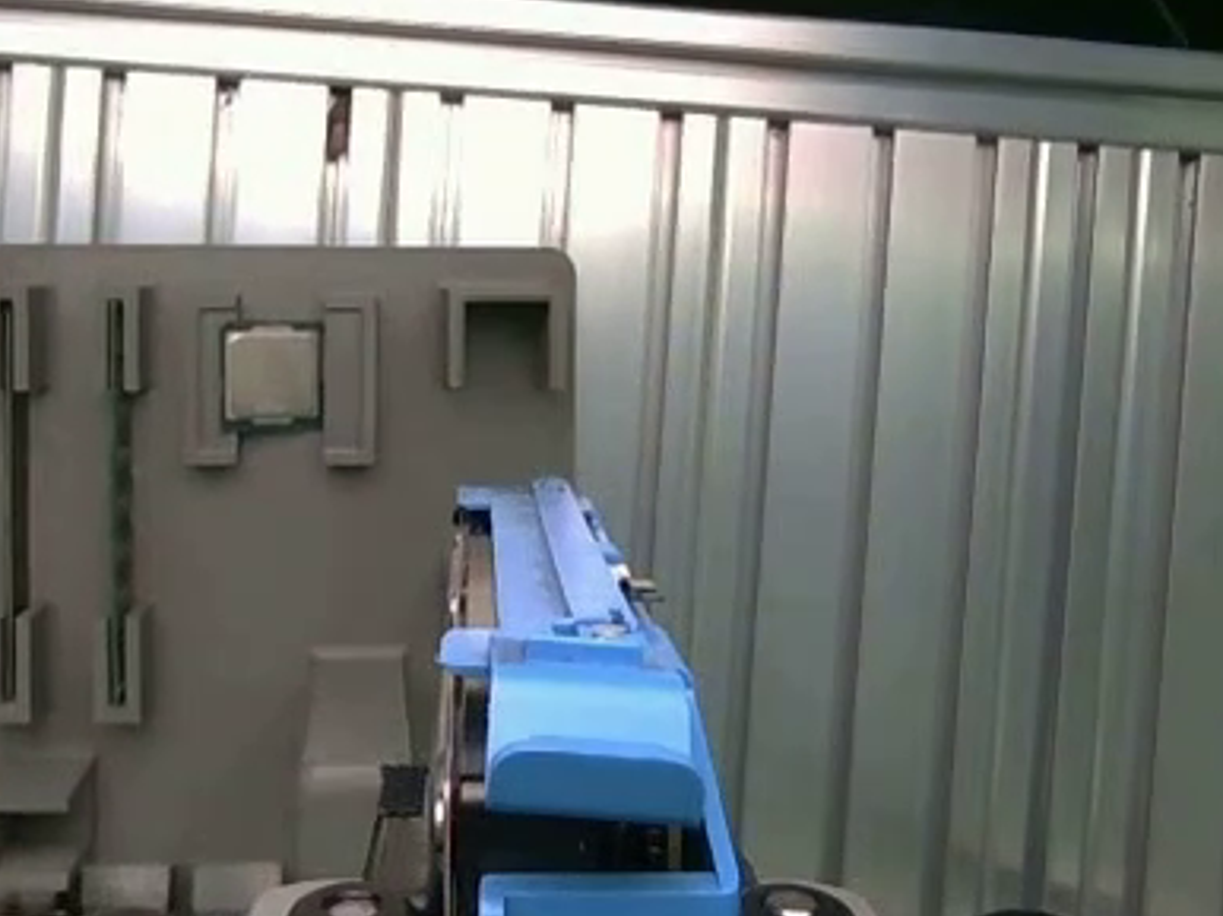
Prompt: quick one: does the grey fixture plate at (270, 568) move right or left to get to the disk?
Response: right

Prompt: With the grey fixture plate at (270, 568) as the destination, does the disk travel closer to the camera or farther from the camera?
Response: farther

Prompt: Would you say the small processor chip is narrower than 5.7 cm? Reply YES or NO.
Response: YES

Prompt: Which direction, right or left, gets the small processor chip over to the disk?
Response: right

Prompt: With respect to the camera, is the small processor chip moved farther or closer when it's brought to the disk?
Response: closer

Prompt: To bring the grey fixture plate at (270, 568) over to the small processor chip, does the robot need to move it down or up in the image?
Response: up

